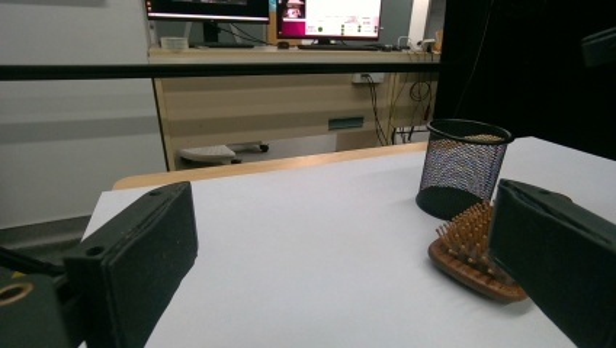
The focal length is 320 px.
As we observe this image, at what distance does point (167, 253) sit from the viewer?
7.6cm

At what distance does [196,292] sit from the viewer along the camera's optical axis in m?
0.248

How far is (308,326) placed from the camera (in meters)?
0.221

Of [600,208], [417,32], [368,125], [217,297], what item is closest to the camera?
[217,297]

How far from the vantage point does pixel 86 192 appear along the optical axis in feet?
4.329

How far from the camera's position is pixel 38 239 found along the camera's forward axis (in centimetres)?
132.0

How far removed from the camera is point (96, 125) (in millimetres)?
1237

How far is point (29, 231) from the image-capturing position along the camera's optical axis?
129.5cm

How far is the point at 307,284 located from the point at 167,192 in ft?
0.656

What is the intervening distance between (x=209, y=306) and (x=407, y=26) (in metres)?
4.709

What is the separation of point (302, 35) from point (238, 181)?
153.2cm

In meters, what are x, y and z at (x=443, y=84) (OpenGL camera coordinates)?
(0.653, 0.433, -1.523)

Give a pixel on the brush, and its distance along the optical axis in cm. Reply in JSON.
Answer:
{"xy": [471, 254], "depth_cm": 26.0}

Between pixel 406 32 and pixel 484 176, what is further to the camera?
pixel 406 32

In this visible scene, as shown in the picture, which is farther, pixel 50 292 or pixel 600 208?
pixel 600 208

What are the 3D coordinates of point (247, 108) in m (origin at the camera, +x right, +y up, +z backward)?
(-0.286, 0.307, -1.471)

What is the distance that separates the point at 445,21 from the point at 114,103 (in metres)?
1.462

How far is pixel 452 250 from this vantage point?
27.0 cm

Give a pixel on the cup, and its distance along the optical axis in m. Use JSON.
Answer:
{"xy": [464, 166], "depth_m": 0.327}
